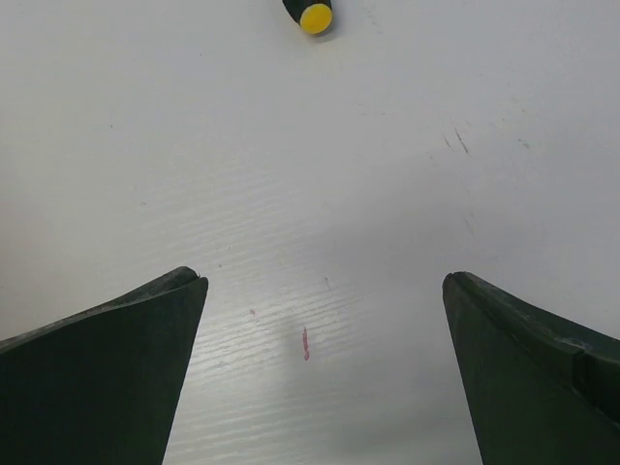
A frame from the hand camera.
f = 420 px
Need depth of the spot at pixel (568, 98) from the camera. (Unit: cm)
I'd say 24.0cm.
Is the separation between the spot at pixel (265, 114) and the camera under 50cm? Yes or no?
yes
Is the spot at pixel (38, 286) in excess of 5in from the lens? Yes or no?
yes
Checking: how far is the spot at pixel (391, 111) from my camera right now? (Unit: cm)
Roughly 25.5cm from the viewpoint.
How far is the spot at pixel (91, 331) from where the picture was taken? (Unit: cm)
Close to 9.1cm.
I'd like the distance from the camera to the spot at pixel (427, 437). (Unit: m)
About 0.198m from the camera.
